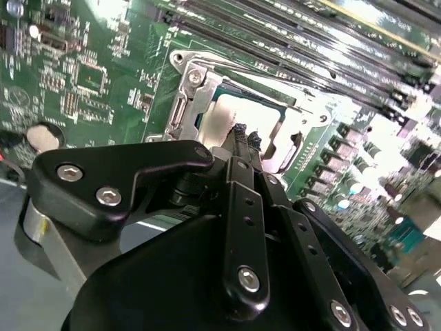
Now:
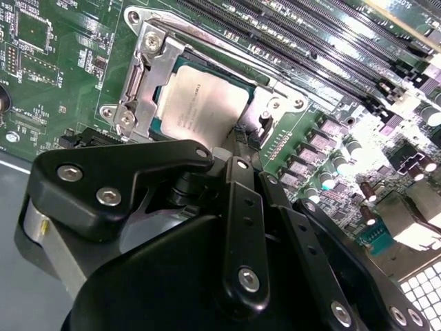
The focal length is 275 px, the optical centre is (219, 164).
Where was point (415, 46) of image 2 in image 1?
[420, 60]
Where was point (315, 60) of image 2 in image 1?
[335, 79]
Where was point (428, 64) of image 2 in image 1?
[432, 74]
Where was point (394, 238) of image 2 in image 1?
[423, 234]
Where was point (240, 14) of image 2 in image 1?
[268, 48]
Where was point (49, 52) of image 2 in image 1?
[103, 94]
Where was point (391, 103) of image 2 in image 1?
[405, 110]
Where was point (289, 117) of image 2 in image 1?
[315, 131]
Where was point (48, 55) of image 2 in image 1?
[102, 97]
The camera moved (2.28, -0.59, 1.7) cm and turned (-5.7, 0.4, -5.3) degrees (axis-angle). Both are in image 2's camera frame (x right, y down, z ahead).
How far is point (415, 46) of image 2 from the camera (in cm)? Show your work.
In image 1: (420, 60)
Lens distortion: small
Without the rotation = (420, 60) rotated by (5.7, -0.4, 5.3) degrees = (435, 48)
Parallax in x = 435 − 415 = 20 px
Pixels from centre = 435 − 219 = 216 px
Depth = (focal length × move right − pixels from centre × move ahead) ÷ parallax = (275 × 2.28 − 216 × 1.7) ÷ 20 = (627 − 367.2) ÷ 20 = 259.8 ÷ 20 = 13.0 cm
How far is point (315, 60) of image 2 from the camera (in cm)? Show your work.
In image 1: (335, 79)
Lens distortion: small
Without the rotation = (335, 79) rotated by (5.7, -0.4, 5.3) degrees = (346, 60)
Parallax in x = 346 − 315 = 31 px
Pixels from centre = 346 − 219 = 127 px
Depth = (focal length × move right − pixels from centre × move ahead) ÷ parallax = (275 × 2.28 − 127 × 1.7) ÷ 31 = (627 − 215.9) ÷ 31 = 411.1 ÷ 31 = 13.3 cm
